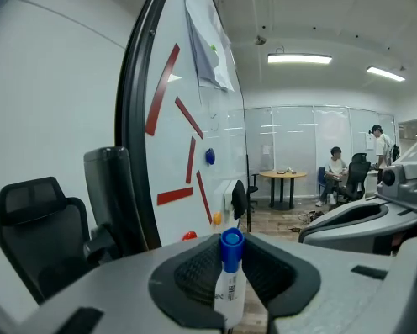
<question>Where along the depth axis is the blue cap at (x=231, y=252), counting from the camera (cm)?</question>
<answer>About 9.2 cm</answer>
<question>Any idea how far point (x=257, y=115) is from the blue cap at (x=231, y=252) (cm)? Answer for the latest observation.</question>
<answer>About 332.1 cm</answer>
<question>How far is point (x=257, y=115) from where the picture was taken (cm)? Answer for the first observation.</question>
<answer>About 288.4 cm</answer>
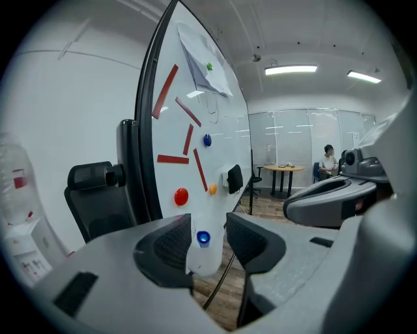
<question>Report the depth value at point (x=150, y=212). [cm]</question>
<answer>About 10.9 cm</answer>
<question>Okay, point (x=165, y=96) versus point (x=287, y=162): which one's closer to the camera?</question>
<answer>Point (x=165, y=96)</answer>
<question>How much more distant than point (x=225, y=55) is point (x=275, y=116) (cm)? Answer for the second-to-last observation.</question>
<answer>About 234.7 cm</answer>
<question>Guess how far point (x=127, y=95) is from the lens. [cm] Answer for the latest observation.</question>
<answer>About 8.6 cm</answer>
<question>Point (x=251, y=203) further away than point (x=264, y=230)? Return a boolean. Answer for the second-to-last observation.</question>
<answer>True</answer>
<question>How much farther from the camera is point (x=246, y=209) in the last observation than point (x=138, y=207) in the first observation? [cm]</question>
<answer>177.3 cm</answer>
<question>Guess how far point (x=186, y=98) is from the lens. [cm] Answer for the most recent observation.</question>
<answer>About 17.0 cm</answer>
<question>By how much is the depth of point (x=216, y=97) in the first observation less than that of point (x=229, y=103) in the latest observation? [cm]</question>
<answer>13.2 cm</answer>
